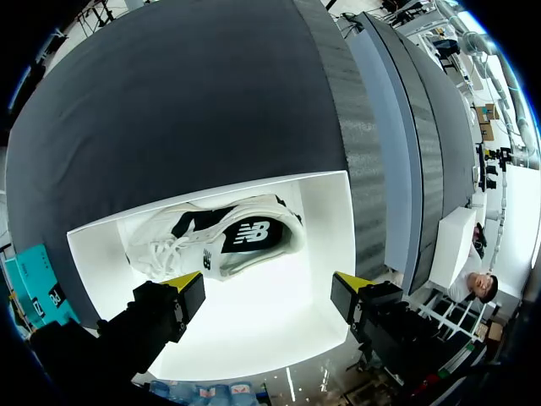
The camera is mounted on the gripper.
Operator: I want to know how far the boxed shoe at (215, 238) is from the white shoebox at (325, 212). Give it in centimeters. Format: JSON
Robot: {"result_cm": 15.8}
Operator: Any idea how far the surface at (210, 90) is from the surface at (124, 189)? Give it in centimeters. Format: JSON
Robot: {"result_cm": 24.3}
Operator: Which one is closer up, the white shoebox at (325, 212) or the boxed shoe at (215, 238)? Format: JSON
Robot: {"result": "boxed shoe"}
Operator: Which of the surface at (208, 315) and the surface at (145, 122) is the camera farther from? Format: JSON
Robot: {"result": "surface at (208, 315)"}
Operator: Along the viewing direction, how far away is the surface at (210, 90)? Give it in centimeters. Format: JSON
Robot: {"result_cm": 26.6}
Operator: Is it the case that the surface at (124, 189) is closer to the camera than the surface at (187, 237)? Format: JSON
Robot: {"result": false}
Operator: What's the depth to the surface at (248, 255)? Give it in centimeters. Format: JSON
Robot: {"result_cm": 26.4}
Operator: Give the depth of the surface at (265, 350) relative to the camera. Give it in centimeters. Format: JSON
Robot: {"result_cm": 26.1}
